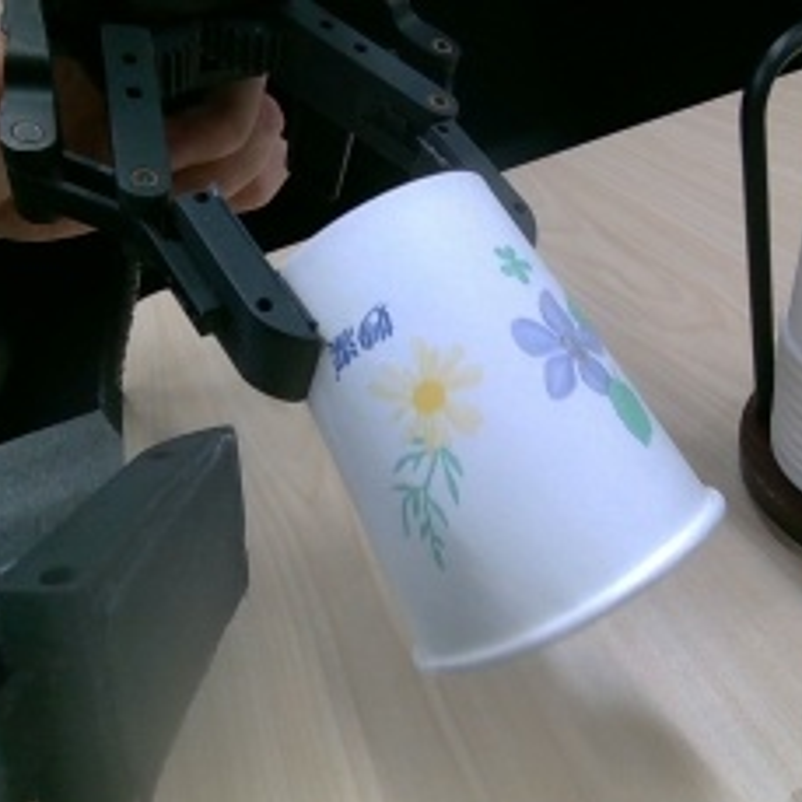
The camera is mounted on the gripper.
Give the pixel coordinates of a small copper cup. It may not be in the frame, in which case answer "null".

null

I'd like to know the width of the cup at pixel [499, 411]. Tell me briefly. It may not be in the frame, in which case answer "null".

Measured across, the cup at pixel [499, 411] comes to 2.2 inches.

